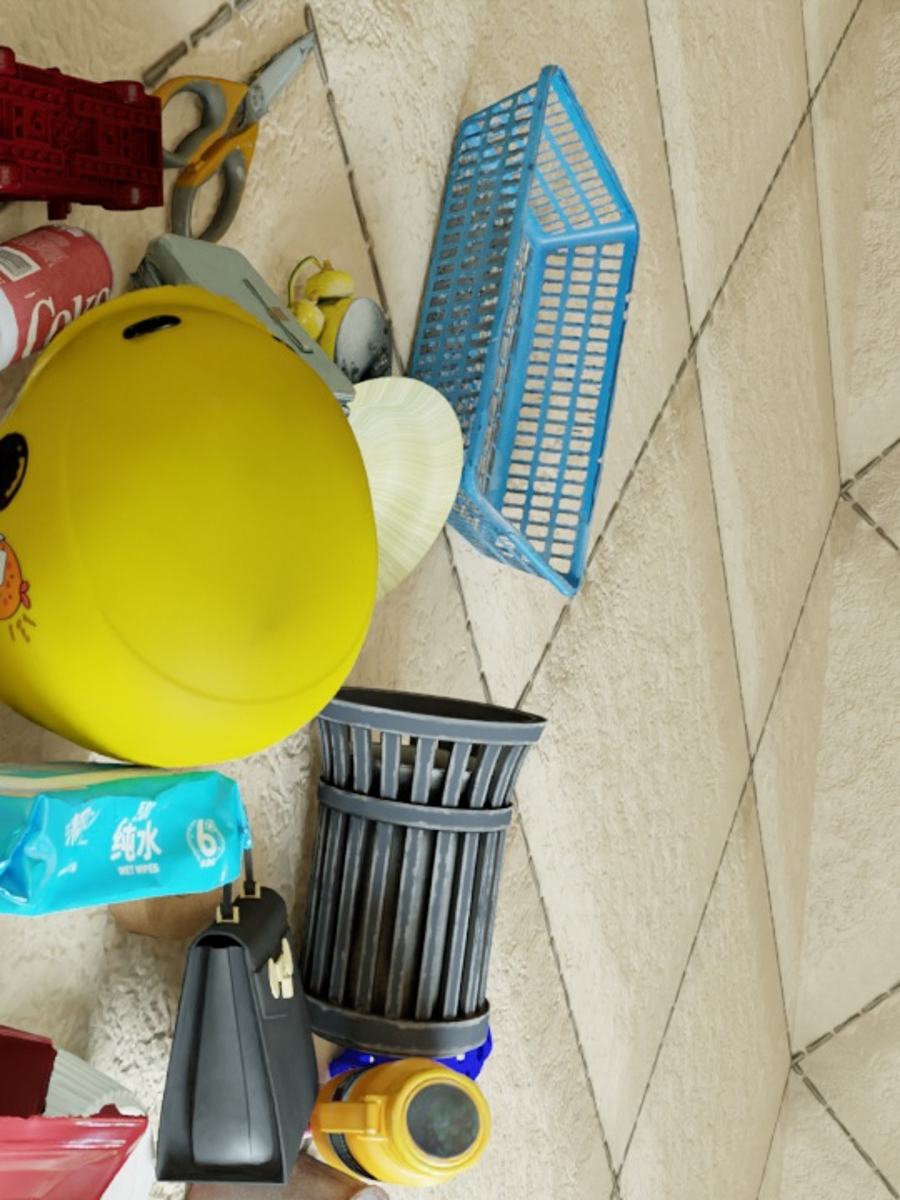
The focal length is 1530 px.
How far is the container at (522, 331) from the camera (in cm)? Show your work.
Opposite edges: (559, 66), (478, 550)
Physical size parallel to the image plane ≈ 40.1 cm
Size in the image = √((559 − 478)² + (550 − 66)²) = 491 px
Distance = focal length × physical size / size in the image = 1530 × 40.1 / 491 = 125.0 cm
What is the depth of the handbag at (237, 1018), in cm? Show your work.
Opposite edges: (250, 851), (194, 1184)
Physical size parallel to the image plane ≈ 20.0 cm
Size in the image = √((250 − 194)² + (1184 − 851)²) = 338 px
Distance = focal length × physical size / size in the image = 1530 × 20.0 / 338 = 90.5 cm
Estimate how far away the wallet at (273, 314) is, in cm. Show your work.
Opposite edges: (139, 264), (354, 388)
Physical size parallel to the image plane ≈ 14.2 cm
Size in the image = √((354 − 139)² + (388 − 264)²) = 248 px
Distance = focal length × physical size / size in the image = 1530 × 14.2 / 248 = 87.6 cm
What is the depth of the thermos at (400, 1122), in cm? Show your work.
Opposite edges: (310, 1122), (492, 1122)
Physical size parallel to the image plane ≈ 11.7 cm
Size in the image = 492 − 310 = 182 px
Distance = focal length × physical size / size in the image = 1530 × 11.7 / 182 = 98.4 cm
